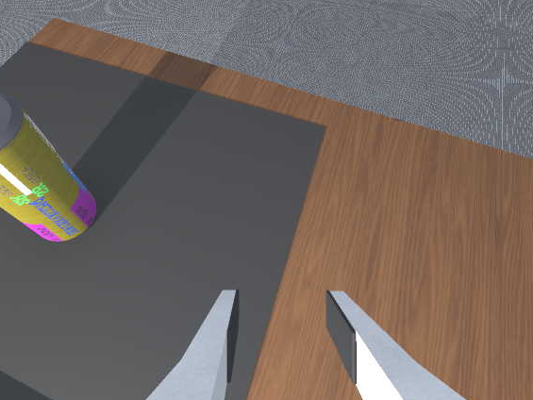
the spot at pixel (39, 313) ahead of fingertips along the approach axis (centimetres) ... 12.4
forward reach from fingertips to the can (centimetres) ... 5.5
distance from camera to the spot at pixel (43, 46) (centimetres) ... 42.9
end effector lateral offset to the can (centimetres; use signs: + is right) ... -15.8
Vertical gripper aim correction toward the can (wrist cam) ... up
